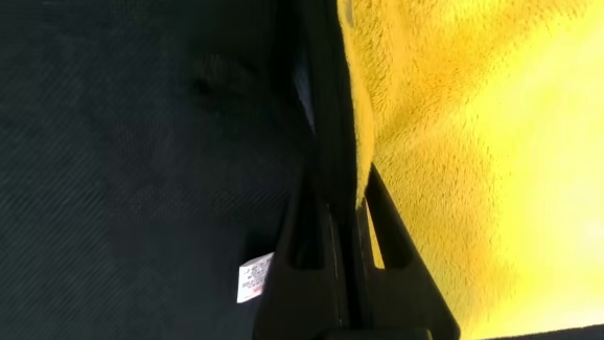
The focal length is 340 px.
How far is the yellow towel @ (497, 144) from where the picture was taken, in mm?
around 125 mm
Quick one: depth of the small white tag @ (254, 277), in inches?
around 5.6 in
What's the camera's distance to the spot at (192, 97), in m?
around 0.117 m
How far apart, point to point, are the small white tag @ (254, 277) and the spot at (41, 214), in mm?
around 84 mm
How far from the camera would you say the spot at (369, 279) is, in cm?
around 7.4 cm
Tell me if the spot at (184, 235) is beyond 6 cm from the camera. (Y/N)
Y
